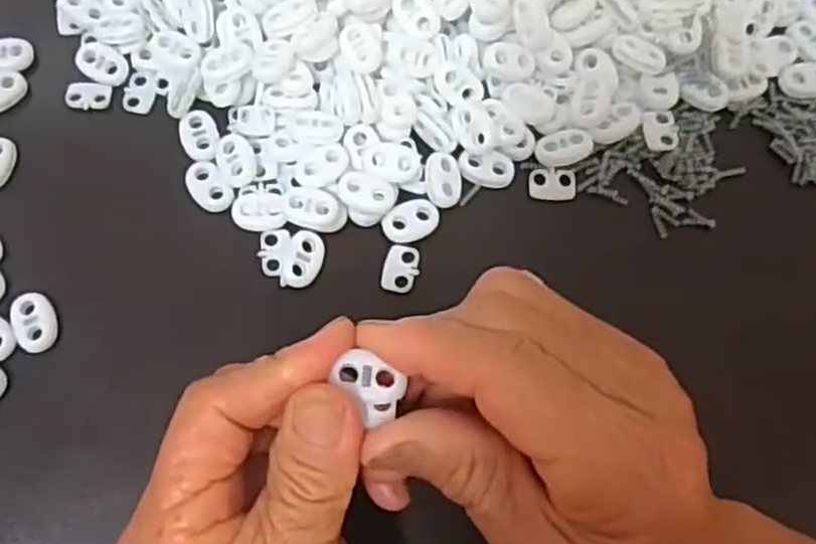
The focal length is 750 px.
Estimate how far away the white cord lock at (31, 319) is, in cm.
27.9
